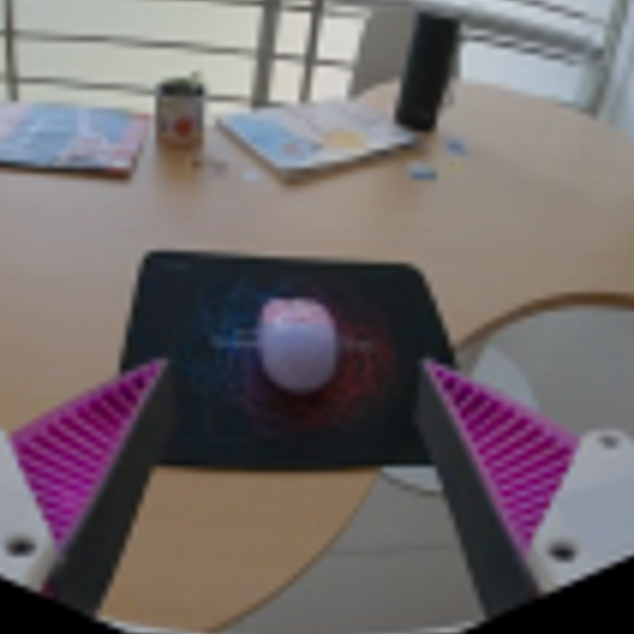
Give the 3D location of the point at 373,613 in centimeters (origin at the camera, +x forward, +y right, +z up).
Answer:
(95.8, 12.1, -64.0)

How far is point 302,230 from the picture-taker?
604 millimetres

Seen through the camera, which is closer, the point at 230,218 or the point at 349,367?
the point at 349,367

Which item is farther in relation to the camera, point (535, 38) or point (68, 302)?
point (535, 38)

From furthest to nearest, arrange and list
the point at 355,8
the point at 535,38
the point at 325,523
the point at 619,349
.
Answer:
the point at 535,38, the point at 355,8, the point at 619,349, the point at 325,523

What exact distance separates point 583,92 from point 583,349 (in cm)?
125.3

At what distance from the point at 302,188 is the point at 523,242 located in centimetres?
30.5

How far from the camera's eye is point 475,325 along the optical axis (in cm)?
52.6

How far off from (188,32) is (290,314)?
181.3 centimetres

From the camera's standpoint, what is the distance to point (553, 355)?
62.02 inches

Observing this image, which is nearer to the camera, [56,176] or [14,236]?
[14,236]

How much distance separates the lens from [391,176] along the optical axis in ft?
2.408

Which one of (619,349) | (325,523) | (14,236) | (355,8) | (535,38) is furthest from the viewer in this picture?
(535,38)

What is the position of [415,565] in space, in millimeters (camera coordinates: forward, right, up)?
(1053, 216, -569)

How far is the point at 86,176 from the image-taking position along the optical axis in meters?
0.609

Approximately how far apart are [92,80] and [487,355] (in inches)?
73.72

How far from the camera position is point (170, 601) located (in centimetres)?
29.1

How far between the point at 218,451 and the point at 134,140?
0.501 metres

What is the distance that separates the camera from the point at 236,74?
1.946 m

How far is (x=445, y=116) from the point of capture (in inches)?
37.68

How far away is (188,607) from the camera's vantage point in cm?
29.0

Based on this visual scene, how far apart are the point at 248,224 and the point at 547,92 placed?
2074mm

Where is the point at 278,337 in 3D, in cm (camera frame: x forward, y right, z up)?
(42.3, -3.1, -1.8)
